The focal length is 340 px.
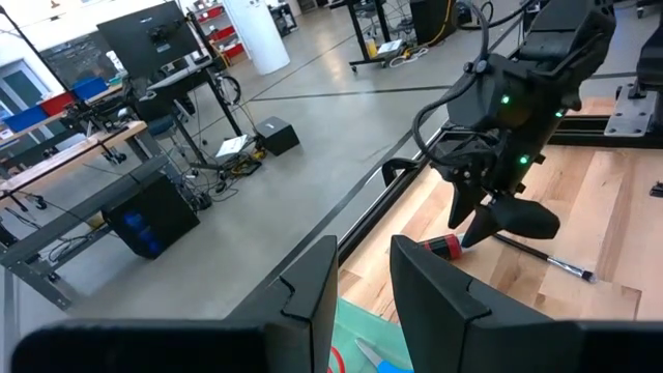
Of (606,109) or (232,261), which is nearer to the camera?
(606,109)

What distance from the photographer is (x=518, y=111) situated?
33.0cm

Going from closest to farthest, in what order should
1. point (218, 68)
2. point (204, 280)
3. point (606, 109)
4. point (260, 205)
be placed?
point (606, 109)
point (204, 280)
point (260, 205)
point (218, 68)

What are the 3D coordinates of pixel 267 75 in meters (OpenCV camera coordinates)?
(-1.201, -2.064, 6.040)

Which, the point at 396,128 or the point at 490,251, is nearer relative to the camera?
the point at 490,251

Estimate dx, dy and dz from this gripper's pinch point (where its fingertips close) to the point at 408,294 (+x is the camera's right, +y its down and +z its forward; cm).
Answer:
(0.9, 0.8, -2.2)

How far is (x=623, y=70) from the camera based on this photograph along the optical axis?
7.636ft

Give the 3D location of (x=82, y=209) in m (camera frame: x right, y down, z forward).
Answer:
(-1.801, 0.144, 2.376)

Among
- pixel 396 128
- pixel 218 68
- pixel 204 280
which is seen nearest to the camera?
pixel 204 280

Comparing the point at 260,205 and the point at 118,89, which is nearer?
the point at 260,205

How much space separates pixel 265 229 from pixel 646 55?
2.171 meters

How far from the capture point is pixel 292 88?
5.085m

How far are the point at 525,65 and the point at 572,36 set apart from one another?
0.147 feet

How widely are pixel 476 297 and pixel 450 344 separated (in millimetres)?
10

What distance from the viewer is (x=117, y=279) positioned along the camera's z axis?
2500 mm

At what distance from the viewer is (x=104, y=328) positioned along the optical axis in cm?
3.5

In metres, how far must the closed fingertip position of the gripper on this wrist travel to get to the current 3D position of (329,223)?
2.068

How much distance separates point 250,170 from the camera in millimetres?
3238

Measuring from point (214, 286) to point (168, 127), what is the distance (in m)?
2.271

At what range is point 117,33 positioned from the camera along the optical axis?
2.623 m

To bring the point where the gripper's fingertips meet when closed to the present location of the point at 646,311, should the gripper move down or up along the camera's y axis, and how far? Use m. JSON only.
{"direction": "down", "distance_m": 0.105}

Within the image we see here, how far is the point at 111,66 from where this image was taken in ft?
13.742

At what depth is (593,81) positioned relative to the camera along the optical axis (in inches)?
92.83

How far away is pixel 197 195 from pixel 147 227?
22.41 inches

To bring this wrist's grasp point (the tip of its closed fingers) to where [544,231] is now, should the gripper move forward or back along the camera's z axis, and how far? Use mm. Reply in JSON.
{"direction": "forward", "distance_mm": 245}

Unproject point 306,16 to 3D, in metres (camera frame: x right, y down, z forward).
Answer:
(-0.573, -3.517, 6.769)

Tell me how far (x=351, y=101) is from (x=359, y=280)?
348.0cm
